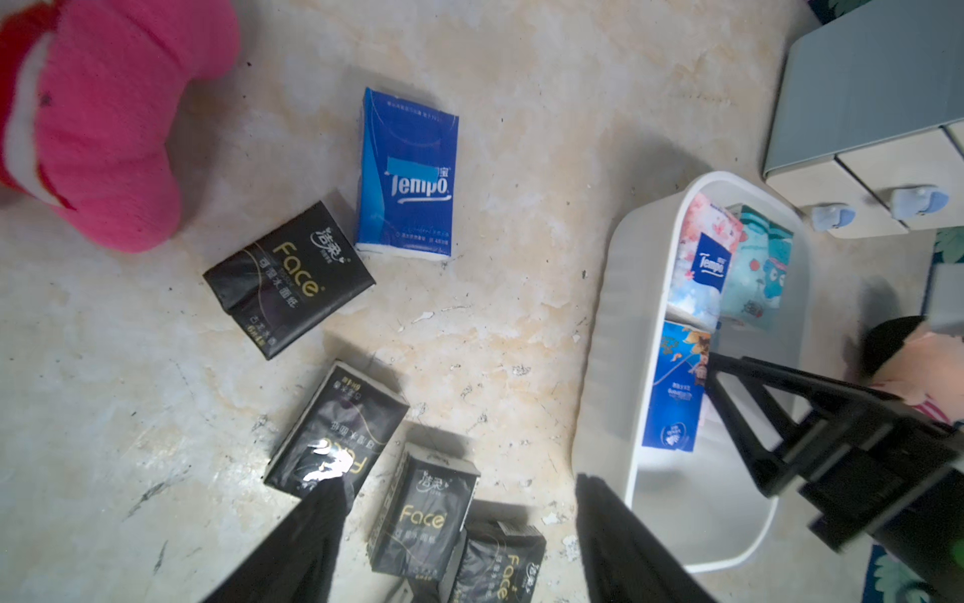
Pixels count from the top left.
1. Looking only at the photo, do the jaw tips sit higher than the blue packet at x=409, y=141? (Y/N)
N.
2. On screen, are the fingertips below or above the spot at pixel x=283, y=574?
Above.
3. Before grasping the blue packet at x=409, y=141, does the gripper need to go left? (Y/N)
Y.
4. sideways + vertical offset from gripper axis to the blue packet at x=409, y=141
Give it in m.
Left 0.030 m; up 0.079 m.
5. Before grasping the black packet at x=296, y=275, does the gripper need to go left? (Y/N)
Y.
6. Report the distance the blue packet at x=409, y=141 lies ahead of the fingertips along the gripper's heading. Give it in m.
0.128 m.
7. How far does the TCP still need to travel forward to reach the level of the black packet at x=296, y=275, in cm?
8.7 cm.
